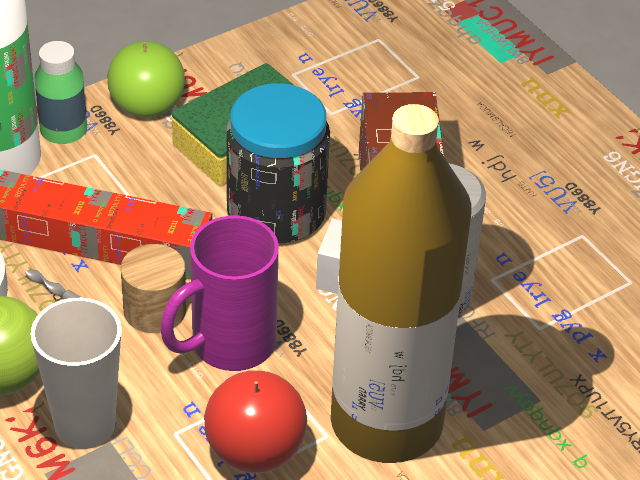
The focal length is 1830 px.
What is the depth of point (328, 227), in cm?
150.3
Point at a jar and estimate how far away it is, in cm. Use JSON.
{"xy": [278, 159], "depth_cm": 147.5}
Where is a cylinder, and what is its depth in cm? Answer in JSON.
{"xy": [151, 285], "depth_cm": 143.8}
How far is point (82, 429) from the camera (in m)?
1.37
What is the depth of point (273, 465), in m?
1.35
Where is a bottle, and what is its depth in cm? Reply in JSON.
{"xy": [399, 294], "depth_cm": 125.4}
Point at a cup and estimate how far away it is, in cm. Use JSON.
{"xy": [84, 383], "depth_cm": 132.3}
